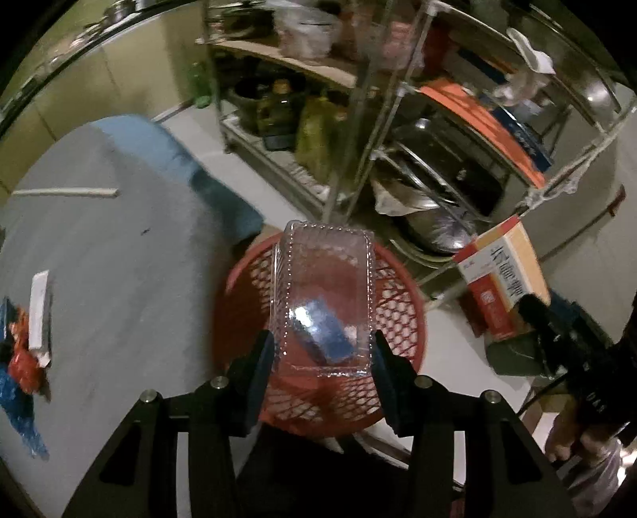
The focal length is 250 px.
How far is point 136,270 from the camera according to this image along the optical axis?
198mm

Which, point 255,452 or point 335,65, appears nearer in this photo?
point 255,452

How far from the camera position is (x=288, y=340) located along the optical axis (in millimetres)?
99

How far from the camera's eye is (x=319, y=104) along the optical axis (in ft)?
1.730

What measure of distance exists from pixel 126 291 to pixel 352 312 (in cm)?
22.4

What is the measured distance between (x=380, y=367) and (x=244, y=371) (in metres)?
0.054

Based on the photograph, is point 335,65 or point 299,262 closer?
point 299,262

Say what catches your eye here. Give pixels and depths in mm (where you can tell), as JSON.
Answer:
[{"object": "blue cloth", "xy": [167, 159], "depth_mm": 241}, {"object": "white box", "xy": [40, 307]}, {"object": "metal wire rack", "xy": [383, 126]}, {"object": "white stick", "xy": [64, 193]}, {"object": "red mesh basket", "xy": [402, 314]}, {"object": "grey table", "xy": [104, 259]}]

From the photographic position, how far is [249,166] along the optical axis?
3.290 ft

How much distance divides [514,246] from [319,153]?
0.599m

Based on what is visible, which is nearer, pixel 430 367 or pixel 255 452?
pixel 255 452

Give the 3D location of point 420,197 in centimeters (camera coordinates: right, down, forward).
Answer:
(25.6, -18.6, 54.5)

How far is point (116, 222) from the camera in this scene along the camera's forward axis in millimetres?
213

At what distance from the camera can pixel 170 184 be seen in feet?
0.722

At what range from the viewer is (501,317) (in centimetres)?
13.8

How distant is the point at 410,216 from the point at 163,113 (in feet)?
4.902

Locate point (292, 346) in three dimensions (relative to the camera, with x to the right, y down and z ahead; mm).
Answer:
(-10, 31, 98)

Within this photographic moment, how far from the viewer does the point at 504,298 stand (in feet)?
0.432
